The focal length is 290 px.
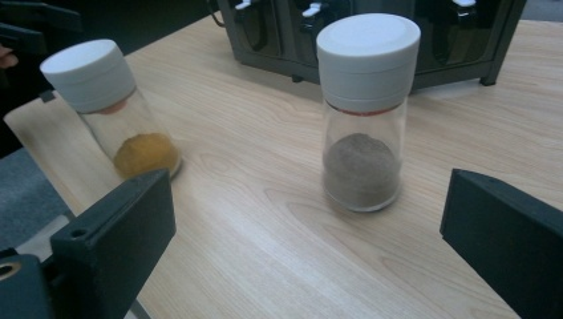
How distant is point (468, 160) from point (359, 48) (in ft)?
0.566

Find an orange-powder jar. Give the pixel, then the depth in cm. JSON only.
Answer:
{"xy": [113, 113], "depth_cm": 23.0}

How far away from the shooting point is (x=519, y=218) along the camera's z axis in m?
0.069

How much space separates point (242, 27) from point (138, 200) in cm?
38.4

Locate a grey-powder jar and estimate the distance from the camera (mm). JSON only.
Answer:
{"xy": [365, 113], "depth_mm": 170}

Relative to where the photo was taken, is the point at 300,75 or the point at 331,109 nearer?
the point at 331,109

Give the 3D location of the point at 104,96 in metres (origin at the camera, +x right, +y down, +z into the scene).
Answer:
(-0.133, -0.048, 0.216)

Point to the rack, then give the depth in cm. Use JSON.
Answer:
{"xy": [454, 55], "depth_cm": 27.8}

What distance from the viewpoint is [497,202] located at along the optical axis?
0.075 metres

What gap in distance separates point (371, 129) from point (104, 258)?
156mm

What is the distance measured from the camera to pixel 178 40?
0.640m

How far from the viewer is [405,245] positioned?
20.7cm

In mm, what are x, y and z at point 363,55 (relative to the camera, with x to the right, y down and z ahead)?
(41, -53, 145)

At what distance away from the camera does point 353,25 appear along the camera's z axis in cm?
16.6

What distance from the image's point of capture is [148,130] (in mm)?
258

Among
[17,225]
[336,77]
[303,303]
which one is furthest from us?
[17,225]

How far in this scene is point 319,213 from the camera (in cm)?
23.8

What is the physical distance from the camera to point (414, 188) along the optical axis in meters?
0.242

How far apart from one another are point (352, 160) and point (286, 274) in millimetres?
93

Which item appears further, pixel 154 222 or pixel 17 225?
pixel 17 225
